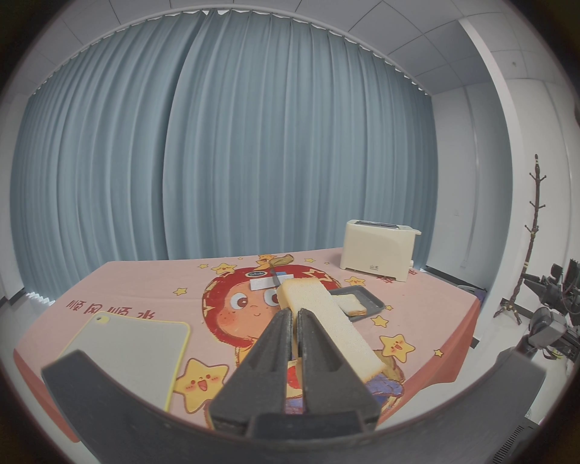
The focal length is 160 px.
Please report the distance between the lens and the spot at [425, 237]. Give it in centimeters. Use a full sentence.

The spot at [425, 237] lies at roughly 187.9 cm from the camera.

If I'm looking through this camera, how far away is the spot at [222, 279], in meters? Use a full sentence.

The spot at [222, 279] lies at roughly 0.429 m from the camera.

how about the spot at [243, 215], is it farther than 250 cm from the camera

No

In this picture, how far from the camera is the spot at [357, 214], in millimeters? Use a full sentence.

The camera is separated from the spot at [357, 214] by 1385 mm.

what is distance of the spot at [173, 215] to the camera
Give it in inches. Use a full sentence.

From the viewpoint of this photo, the spot at [173, 215] is 34.7 in away.

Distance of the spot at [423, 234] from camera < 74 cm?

No

